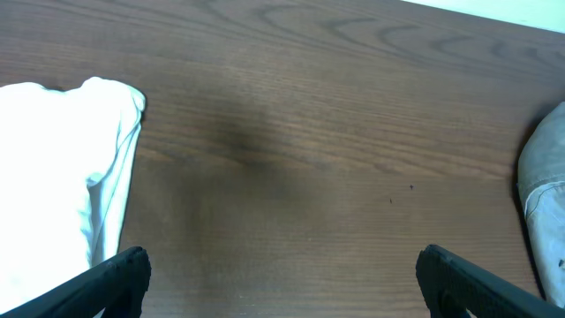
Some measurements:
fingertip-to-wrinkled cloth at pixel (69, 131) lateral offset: left 20.1 centimetres
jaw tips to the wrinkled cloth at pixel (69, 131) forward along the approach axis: 17.8 centimetres
